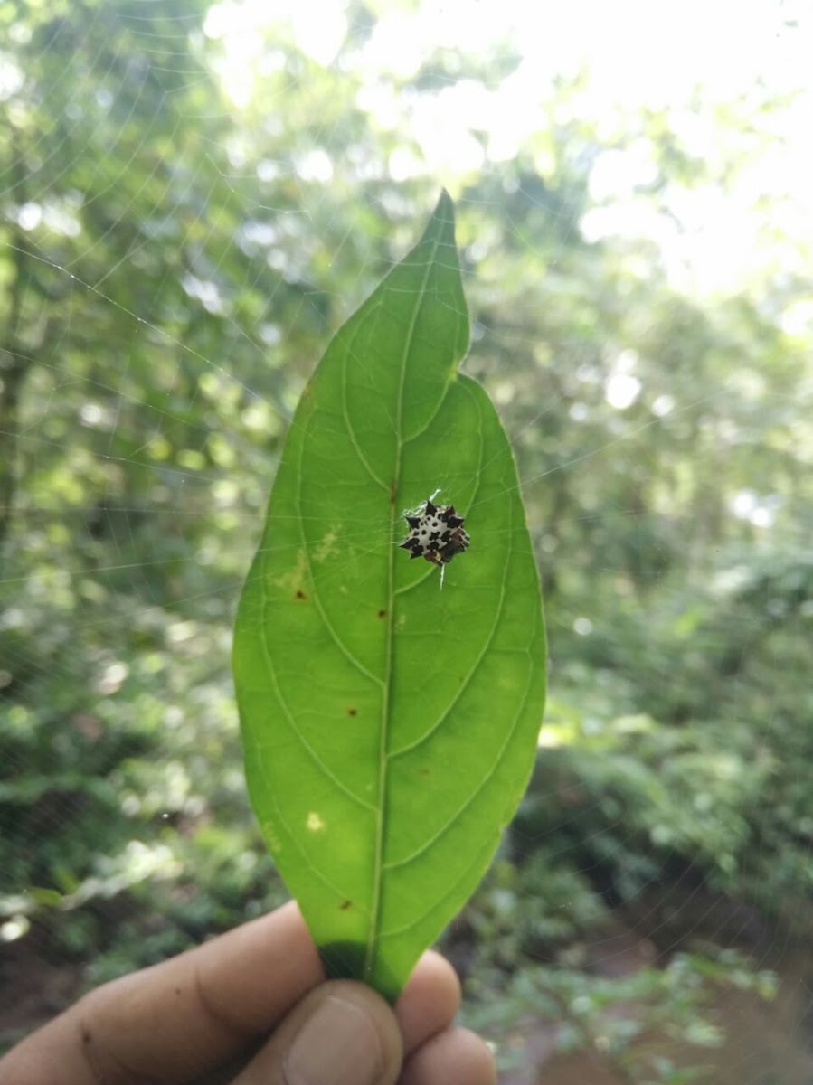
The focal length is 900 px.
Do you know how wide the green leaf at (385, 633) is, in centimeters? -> about 4.2 centimeters
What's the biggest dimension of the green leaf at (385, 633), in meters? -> about 0.109 meters
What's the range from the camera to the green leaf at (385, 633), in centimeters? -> about 12.3 centimeters
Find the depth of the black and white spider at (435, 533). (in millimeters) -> about 125 millimeters
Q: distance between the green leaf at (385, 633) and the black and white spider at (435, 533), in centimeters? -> about 1.5 centimeters
